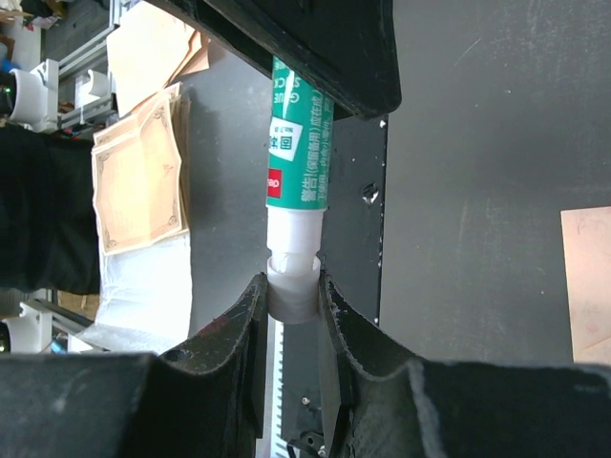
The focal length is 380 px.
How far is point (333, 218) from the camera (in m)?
0.383
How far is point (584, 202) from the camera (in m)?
0.255
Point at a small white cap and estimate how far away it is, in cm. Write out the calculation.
Position in the image: (293, 293)
Endpoints: (269, 291), (318, 290)
Span in the image = √((318 - 269)² + (291 - 290)²) = 49 px
True span ≈ 1.8 cm
Depth = focal length · true span / span in the image = 380 · 1.8 / 49 = 14.0 cm
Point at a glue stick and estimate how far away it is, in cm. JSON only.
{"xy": [302, 110], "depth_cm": 10.6}
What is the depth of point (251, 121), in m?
0.459
